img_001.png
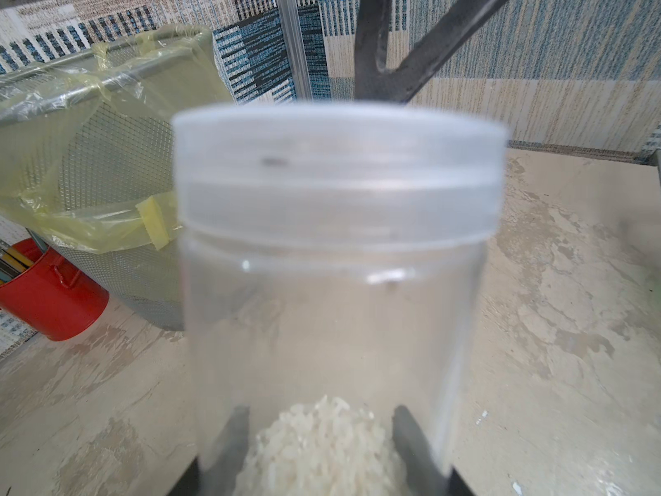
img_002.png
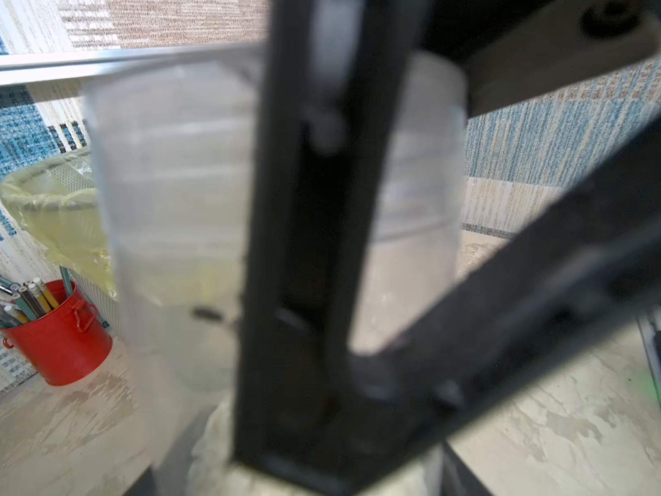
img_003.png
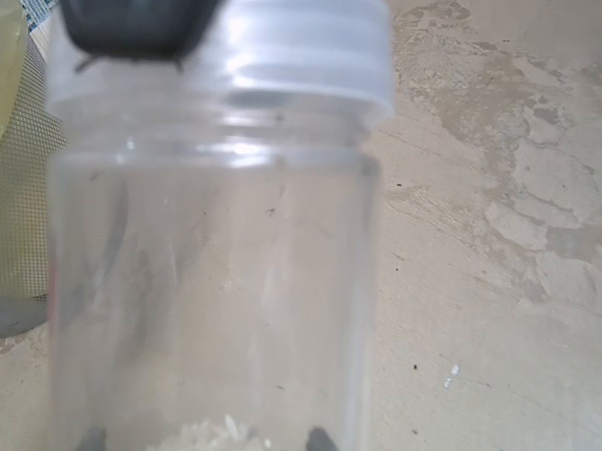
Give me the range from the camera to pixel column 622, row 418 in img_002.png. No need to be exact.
33 centimeters
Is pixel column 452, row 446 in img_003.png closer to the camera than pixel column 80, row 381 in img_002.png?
Yes
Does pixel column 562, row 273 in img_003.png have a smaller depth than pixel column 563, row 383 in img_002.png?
Yes
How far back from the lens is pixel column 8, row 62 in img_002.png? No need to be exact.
32 centimeters
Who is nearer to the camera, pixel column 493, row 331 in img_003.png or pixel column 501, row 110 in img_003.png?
Pixel column 493, row 331 in img_003.png
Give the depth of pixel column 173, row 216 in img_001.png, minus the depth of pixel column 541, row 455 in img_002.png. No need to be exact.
-7 centimeters
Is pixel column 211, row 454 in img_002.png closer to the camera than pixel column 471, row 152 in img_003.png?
Yes
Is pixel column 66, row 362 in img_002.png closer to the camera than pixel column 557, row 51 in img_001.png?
Yes
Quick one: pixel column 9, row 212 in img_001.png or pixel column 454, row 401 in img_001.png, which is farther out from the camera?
Pixel column 454, row 401 in img_001.png
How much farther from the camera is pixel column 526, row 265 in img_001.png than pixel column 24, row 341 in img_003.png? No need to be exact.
5 centimeters
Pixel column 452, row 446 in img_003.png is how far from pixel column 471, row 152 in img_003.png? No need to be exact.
22 centimeters
